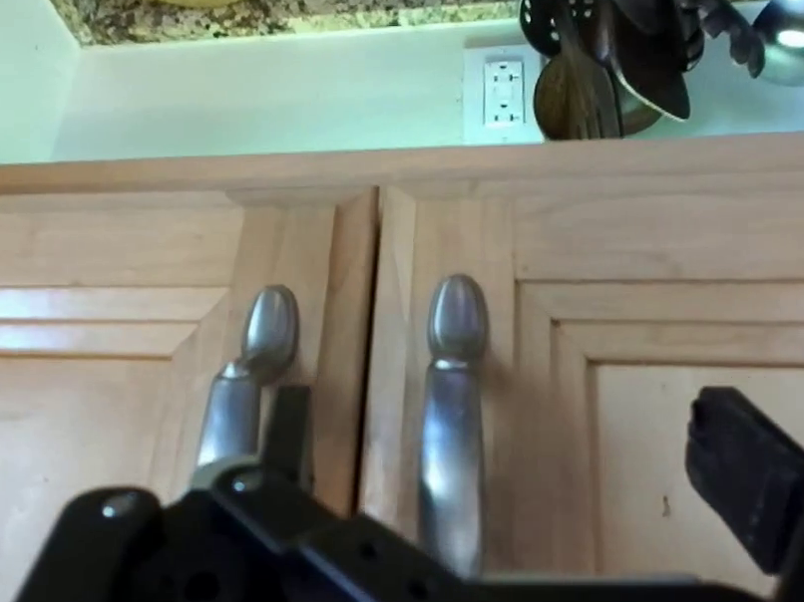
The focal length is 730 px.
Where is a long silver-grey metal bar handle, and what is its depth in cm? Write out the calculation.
Location: (451, 456)
Edges: (422, 424), (482, 426)
Size in the image = sqrt((482 - 422)^2 + (426 - 424)^2) = 60 px
Real size ≈ 1.4 cm
Depth = focal length * real size / size in the image = 730 * 1.4 / 60 = 17.0 cm
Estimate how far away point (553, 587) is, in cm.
9.5
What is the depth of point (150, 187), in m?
0.258
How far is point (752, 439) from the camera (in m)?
0.137
